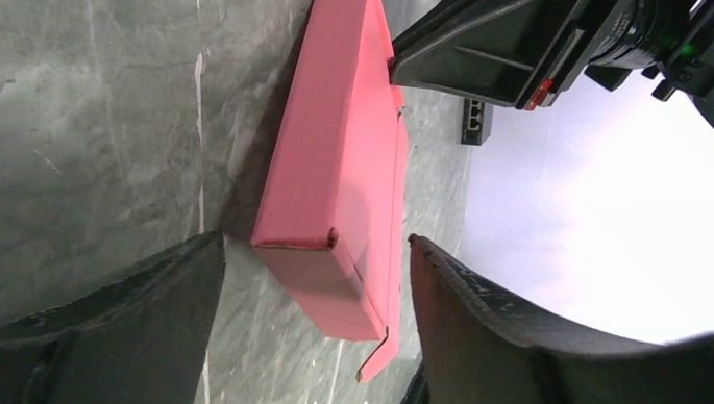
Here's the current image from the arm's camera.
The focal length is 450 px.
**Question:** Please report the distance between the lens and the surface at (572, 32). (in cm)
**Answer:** 22.4 centimetres, roughly.

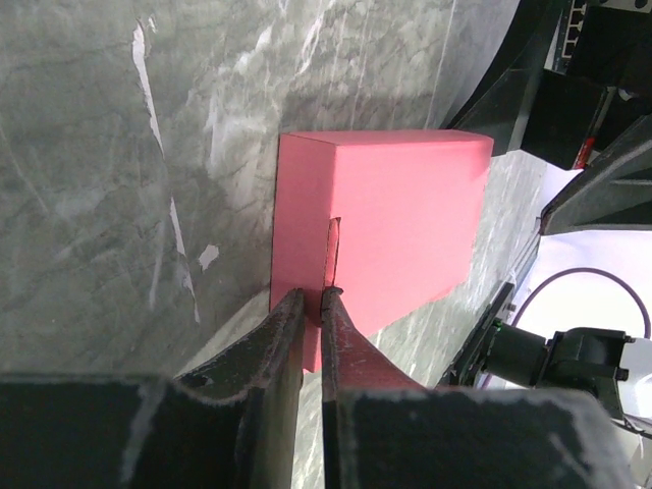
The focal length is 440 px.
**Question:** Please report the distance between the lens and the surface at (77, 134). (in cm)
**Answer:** 9.4 centimetres, roughly.

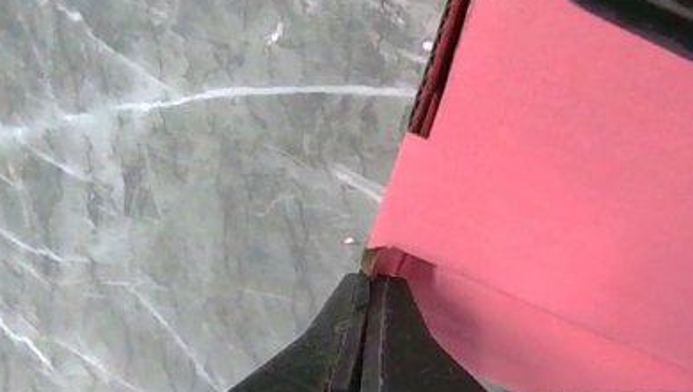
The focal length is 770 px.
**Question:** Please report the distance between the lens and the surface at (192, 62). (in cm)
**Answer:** 17.1 centimetres, roughly.

